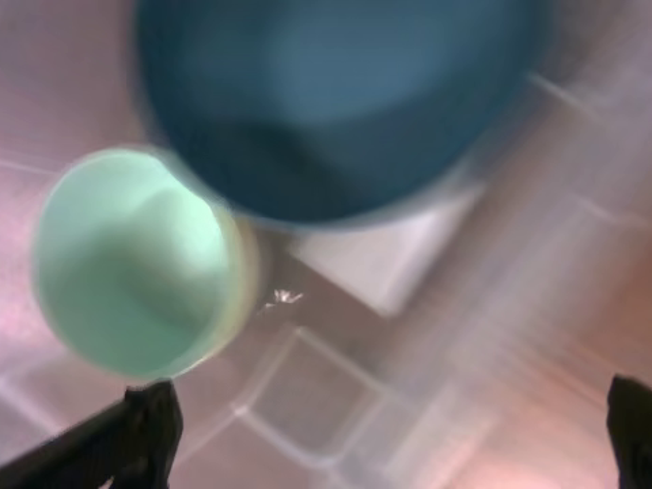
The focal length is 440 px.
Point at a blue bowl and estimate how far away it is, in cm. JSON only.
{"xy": [325, 101], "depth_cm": 23.8}
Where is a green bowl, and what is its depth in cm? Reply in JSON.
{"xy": [147, 269], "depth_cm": 27.1}
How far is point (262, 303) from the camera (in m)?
0.288
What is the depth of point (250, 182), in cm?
20.8
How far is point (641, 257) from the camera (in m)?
0.249
